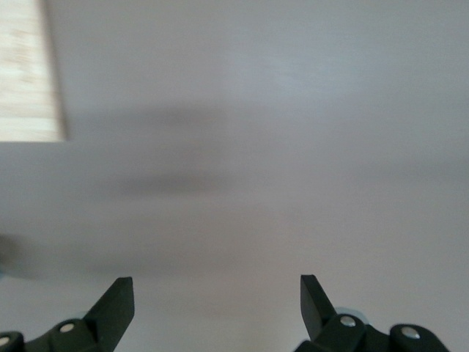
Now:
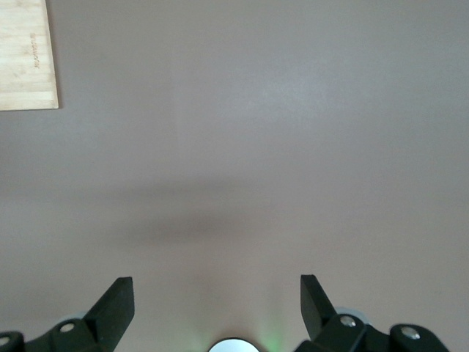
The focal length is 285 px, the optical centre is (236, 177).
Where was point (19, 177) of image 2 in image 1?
[8, 230]
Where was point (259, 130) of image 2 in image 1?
[340, 184]
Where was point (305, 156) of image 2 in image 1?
[397, 219]
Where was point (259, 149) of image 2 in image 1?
[337, 207]
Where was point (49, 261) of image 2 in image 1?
hidden
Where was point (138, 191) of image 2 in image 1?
[170, 252]
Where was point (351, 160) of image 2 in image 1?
[455, 225]
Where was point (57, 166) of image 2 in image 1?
[60, 218]
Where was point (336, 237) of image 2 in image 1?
[418, 314]
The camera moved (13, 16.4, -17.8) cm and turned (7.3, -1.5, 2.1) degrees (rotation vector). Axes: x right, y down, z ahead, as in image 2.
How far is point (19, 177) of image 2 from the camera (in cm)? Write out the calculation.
In image 1: (8, 230)
Lens distortion: small
Without the rotation = (8, 230) rotated by (-7.3, 1.5, -2.1) degrees = (15, 276)
Shift in y = 276 - 177 = 99 px
Pixels from centre = 276 - 177 = 99 px
Depth = (focal length * move down - pixels from centre * move ahead) / shift = (285 * 16.4 - 99 * (-17.8)) / 99 = (4674 - (-1762.2)) / 99 = 6436.2 / 99 = 65.0 cm
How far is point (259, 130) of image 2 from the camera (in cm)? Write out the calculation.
In image 1: (340, 184)
Lens distortion: small
Without the rotation = (340, 184) rotated by (-7.3, 1.5, -2.1) degrees = (351, 217)
Shift in x = 351 - 259 = 92 px
Pixels from centre = 351 - 236 = 115 px
Depth = (focal length * move right - pixels from centre * move ahead) / shift = (285 * 13 - 115 * (-17.8)) / 92 = (3705 - (-2047)) / 92 = 5752 / 92 = 62.5 cm
